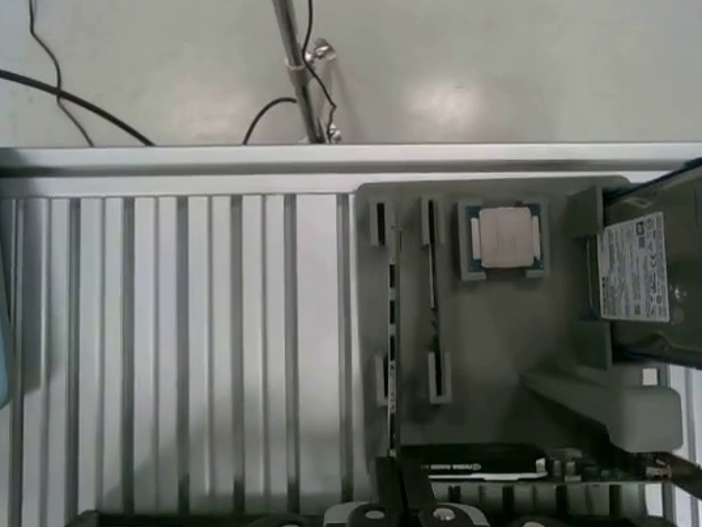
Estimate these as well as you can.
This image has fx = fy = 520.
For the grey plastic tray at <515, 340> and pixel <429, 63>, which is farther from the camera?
The farther one is pixel <429, 63>.
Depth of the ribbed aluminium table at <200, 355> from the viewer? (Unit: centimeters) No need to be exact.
Around 38 cm.
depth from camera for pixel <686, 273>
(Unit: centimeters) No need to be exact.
26 cm from the camera.
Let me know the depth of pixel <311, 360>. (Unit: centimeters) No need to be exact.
That's 38 cm.
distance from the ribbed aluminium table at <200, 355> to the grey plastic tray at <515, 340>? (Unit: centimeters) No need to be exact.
Approximately 23 cm.
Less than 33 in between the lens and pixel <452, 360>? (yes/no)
Yes.
